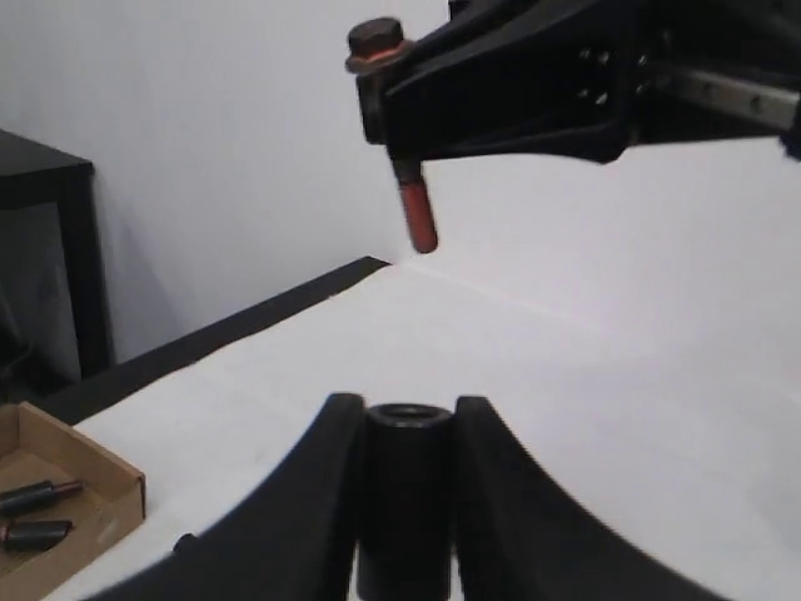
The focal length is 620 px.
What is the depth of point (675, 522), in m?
0.504
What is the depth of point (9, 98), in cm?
149.2
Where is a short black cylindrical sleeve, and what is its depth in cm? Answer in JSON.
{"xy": [407, 500], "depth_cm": 10.3}
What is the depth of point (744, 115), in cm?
16.5
